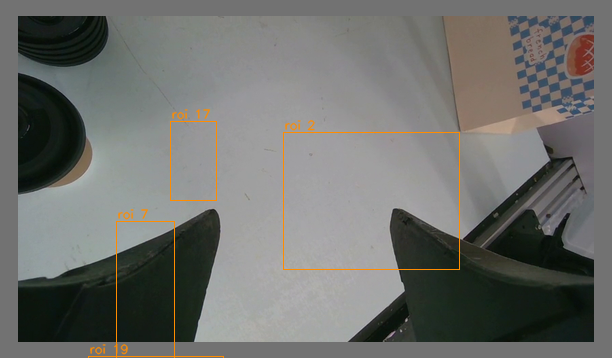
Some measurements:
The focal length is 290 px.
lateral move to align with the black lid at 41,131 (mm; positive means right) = -186
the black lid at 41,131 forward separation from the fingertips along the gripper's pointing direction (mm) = 76
